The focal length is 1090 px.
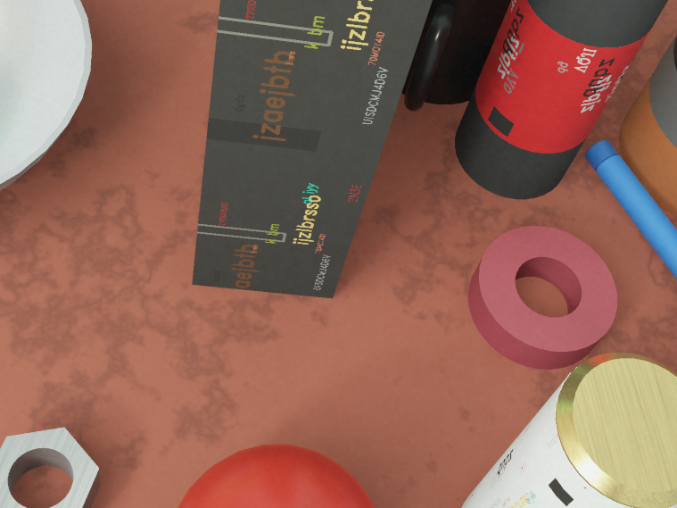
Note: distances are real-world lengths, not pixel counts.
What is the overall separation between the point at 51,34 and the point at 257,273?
154 millimetres

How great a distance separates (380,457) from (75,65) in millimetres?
223

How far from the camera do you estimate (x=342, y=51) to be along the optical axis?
35.7 cm

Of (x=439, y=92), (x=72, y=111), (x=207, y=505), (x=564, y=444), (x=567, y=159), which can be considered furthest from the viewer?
(x=439, y=92)

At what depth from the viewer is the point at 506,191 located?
1.788 feet

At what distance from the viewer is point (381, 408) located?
0.479 meters

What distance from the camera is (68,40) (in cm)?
50.5

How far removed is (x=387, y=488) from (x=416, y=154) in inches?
7.01

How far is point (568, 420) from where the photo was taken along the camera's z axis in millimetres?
342

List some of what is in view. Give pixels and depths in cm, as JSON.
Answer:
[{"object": "nut", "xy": [35, 455], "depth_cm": 43.0}]

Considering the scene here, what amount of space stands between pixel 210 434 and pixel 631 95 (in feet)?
0.999

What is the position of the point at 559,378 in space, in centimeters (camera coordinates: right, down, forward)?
(10.2, 5.8, 50.1)

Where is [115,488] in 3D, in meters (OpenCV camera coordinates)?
(-0.091, 0.095, 0.442)

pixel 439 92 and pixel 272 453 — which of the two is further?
pixel 439 92

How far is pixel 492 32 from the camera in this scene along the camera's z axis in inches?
20.89

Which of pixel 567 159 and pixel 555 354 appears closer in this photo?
pixel 555 354

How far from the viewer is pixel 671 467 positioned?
338mm

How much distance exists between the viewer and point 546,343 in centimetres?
48.7
